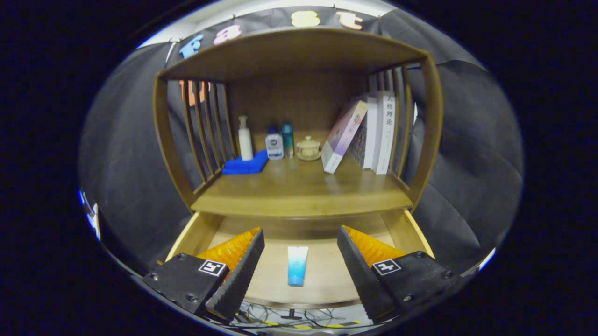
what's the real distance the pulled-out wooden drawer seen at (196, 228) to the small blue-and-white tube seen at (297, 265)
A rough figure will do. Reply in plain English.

About 254 millimeters apart.

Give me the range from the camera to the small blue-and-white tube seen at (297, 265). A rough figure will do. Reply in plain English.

The camera is 246 millimeters from the small blue-and-white tube seen at (297, 265).

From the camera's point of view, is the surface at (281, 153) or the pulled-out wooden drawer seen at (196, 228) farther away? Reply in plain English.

The farther one is the surface at (281, 153).

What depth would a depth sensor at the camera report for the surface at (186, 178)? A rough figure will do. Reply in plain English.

Estimated at 278 millimeters.

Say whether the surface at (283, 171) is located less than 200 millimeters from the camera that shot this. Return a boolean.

false

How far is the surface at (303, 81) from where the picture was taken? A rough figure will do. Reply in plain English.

Its depth is about 440 millimeters.

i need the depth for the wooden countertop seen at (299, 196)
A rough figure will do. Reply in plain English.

332 millimeters, roughly.

